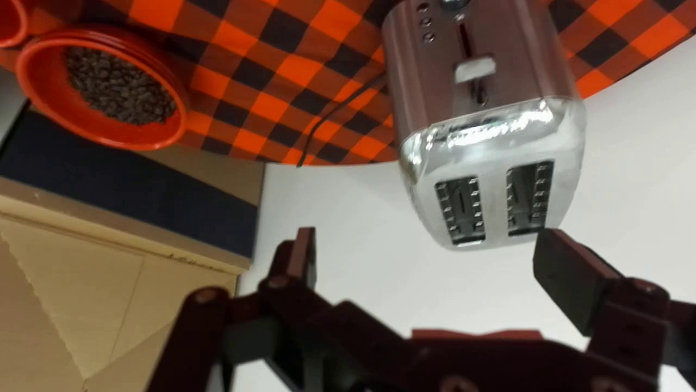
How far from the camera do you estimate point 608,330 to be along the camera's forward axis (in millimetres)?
91

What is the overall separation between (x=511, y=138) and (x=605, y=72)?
27.2cm

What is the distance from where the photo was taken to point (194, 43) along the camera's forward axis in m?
0.44

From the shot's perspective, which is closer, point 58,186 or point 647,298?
point 647,298

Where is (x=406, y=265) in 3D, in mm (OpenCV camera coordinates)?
(101, 118, 697)

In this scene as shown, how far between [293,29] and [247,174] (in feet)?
2.32

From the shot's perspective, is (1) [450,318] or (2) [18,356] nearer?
(1) [450,318]

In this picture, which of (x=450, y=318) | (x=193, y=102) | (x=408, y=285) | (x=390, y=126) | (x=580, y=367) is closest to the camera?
(x=580, y=367)

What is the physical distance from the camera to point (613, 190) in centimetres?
49.6

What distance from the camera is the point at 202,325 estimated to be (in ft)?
0.32

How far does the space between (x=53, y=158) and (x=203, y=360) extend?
34.65 inches

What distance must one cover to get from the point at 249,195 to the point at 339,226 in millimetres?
341

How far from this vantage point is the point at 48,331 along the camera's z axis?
2.398ft

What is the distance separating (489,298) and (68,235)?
79.4 centimetres

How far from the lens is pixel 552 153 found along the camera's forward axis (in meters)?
0.31

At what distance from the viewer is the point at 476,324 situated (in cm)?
58.4

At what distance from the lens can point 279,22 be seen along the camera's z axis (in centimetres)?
41.6

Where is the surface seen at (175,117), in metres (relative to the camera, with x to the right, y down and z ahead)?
(-0.205, -0.094, 0.470)

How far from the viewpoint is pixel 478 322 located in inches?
22.91

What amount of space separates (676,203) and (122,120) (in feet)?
2.16

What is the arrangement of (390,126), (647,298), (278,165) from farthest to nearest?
(278,165) > (390,126) > (647,298)

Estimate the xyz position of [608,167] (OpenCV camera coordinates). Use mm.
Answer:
(329, -38, 506)
